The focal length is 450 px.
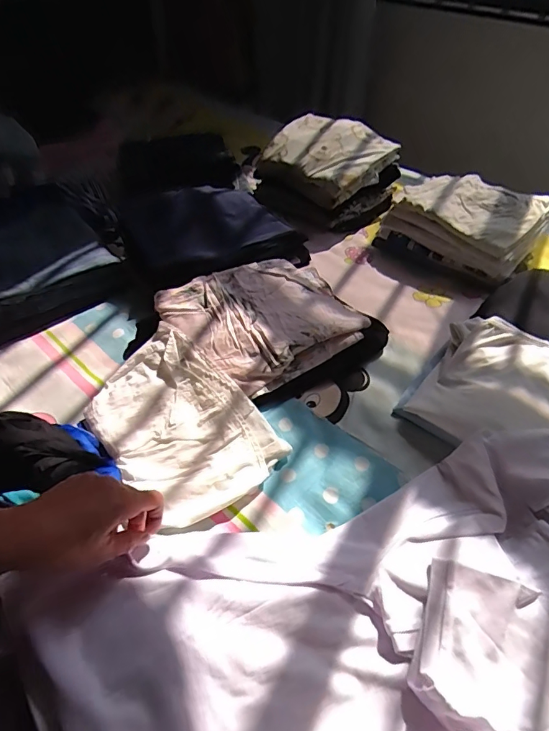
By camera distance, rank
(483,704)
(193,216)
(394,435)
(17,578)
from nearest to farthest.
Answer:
(17,578), (483,704), (394,435), (193,216)

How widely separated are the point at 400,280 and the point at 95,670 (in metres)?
0.854

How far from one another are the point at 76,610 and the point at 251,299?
53.1cm

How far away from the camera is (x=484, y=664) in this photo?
1.551 ft

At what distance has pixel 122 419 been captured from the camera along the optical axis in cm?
69.3

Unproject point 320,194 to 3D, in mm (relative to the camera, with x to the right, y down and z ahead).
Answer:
(107, -401, 1062)

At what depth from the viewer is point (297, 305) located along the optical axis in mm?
796

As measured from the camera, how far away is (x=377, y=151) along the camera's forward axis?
109.3 cm

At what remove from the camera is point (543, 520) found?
1.880ft

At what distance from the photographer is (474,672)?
1.535ft

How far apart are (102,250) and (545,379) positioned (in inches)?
32.72

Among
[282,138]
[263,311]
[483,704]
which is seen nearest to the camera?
[483,704]

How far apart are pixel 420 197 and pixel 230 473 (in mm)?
755

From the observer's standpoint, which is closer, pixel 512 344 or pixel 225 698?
pixel 225 698

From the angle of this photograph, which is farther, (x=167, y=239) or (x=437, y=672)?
(x=167, y=239)

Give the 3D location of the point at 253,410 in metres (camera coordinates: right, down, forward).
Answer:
(-0.032, 0.068, 0.685)

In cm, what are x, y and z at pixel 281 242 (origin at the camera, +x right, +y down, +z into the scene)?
(1.5, -26.1, 96.0)

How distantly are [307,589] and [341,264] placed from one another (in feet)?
2.337

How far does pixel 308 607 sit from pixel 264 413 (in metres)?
0.300

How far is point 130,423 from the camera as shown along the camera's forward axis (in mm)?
686

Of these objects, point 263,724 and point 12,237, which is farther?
point 12,237

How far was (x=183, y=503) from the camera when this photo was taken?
1.994 feet

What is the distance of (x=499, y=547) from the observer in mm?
559
